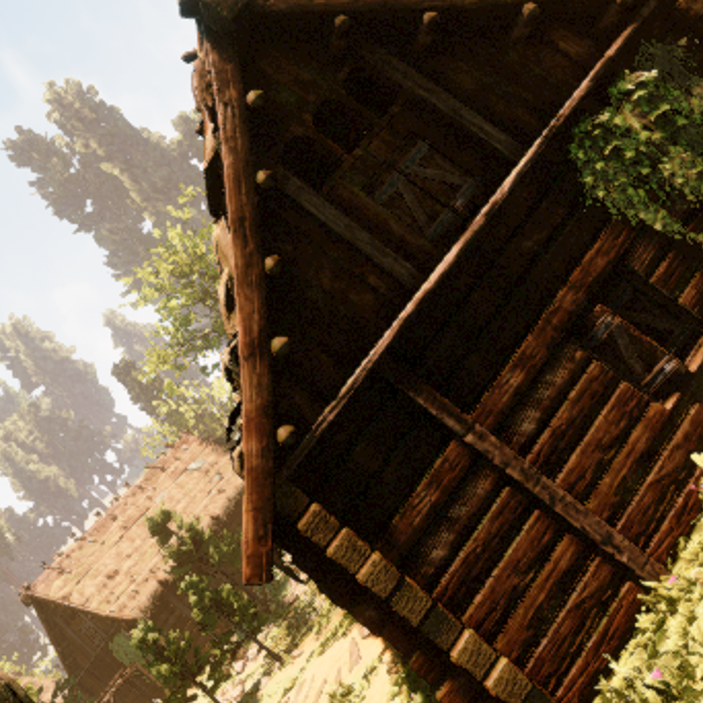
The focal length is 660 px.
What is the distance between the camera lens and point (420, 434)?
706 centimetres

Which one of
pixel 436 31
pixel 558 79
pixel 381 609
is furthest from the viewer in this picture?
pixel 558 79

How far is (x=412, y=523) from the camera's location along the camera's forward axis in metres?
6.85

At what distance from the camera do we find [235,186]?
7066mm

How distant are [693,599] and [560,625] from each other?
1217mm

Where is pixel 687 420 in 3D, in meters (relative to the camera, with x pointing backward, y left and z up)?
(-7.49, -3.52, -0.70)

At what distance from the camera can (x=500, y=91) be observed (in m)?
8.36

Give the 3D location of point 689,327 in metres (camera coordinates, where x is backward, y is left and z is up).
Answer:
(-7.81, -3.72, 0.30)

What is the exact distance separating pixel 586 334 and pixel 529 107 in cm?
297

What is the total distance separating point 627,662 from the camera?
6599 mm

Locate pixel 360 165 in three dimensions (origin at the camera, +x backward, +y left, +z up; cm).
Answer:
(-792, -8, 227)

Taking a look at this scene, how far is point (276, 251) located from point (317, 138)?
4.97 ft

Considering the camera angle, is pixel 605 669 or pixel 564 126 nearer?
pixel 605 669

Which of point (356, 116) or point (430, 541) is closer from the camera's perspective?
point (430, 541)

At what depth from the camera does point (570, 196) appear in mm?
7816

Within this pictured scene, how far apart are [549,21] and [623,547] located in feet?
21.1

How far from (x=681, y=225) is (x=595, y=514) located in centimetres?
347

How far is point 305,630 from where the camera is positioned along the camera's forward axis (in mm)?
22953

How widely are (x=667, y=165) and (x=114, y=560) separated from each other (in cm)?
2816

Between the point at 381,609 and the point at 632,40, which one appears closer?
the point at 381,609

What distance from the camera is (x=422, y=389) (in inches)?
277

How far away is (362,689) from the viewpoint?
40.2 ft

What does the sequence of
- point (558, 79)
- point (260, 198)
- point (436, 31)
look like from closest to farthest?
1. point (260, 198)
2. point (436, 31)
3. point (558, 79)
